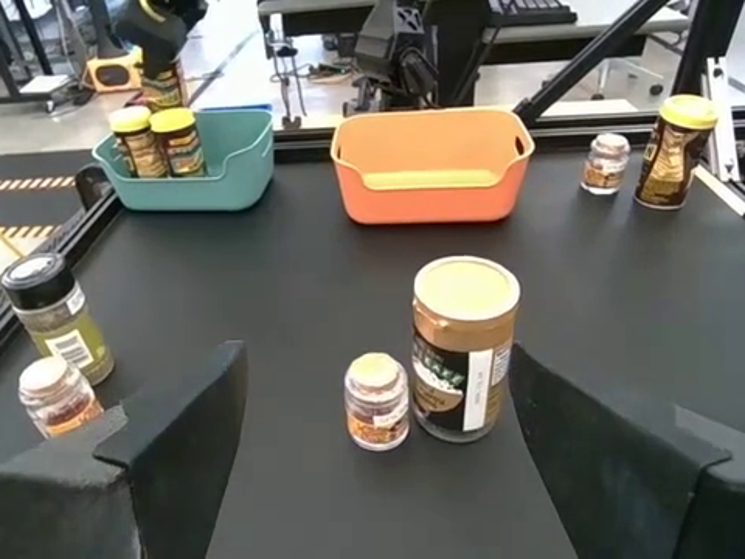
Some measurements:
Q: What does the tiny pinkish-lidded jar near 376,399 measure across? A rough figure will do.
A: 40 millimetres
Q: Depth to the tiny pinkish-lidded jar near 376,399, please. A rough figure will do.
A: 308 millimetres
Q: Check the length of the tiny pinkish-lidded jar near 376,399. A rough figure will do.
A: 66 millimetres
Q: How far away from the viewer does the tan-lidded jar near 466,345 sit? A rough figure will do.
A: 279 millimetres
